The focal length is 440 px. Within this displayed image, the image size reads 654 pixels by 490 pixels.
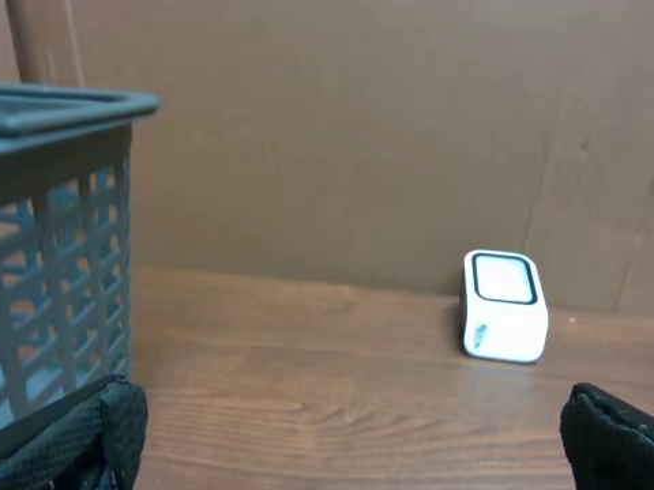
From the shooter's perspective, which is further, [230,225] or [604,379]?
[230,225]

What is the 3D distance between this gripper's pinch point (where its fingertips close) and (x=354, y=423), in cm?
34.4

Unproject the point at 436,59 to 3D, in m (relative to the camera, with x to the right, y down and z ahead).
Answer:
(0.136, -0.231, 0.541)

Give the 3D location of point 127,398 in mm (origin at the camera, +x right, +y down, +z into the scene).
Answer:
(-42, 33, 96)

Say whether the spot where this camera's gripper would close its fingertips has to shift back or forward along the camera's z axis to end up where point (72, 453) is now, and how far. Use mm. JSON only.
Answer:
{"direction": "back", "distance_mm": 18}

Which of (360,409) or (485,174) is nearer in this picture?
(360,409)

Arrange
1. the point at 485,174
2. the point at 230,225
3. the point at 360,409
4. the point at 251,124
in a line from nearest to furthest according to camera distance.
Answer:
the point at 360,409, the point at 485,174, the point at 251,124, the point at 230,225

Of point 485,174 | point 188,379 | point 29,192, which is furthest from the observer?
point 485,174

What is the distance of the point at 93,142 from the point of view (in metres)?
0.248

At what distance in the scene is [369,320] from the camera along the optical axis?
0.577m

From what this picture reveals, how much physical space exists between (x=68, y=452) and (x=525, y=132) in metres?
0.587

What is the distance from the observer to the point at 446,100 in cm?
55.7

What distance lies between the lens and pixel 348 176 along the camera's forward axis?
0.628 m

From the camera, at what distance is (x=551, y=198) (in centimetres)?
57.5

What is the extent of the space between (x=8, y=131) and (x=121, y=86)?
21.01 inches

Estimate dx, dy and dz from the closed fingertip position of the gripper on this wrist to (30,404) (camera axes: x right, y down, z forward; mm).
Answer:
(-159, 50, 143)

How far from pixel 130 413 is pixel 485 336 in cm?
46.2

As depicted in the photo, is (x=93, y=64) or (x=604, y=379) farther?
(x=93, y=64)

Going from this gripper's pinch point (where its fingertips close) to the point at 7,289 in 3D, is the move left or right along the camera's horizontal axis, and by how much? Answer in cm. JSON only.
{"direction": "left", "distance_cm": 14.9}

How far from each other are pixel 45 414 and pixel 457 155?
1.873 ft

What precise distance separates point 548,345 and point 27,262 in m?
0.536

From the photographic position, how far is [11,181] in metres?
0.198

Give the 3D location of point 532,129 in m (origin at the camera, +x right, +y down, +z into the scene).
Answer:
(0.260, -0.146, 0.547)

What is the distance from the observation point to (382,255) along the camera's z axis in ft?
2.171

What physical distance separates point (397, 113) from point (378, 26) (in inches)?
4.24

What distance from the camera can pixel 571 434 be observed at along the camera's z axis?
0.091 metres

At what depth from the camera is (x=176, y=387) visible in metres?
0.452
